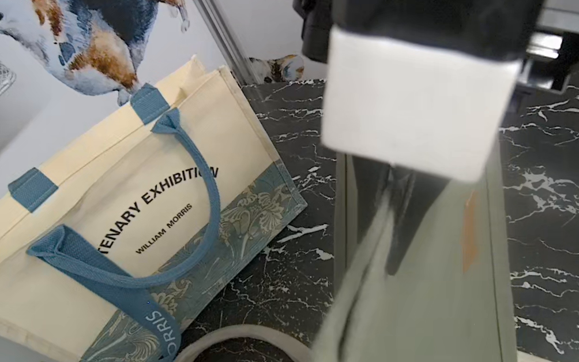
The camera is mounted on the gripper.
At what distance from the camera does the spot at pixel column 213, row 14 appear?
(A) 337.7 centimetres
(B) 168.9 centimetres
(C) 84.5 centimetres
C
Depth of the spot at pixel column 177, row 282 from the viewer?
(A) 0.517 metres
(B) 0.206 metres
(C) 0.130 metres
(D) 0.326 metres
A
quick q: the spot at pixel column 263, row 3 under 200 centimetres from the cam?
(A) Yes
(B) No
A
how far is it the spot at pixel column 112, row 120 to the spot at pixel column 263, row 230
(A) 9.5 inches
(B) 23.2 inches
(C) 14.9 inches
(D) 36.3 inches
A
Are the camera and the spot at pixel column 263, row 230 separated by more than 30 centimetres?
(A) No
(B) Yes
B
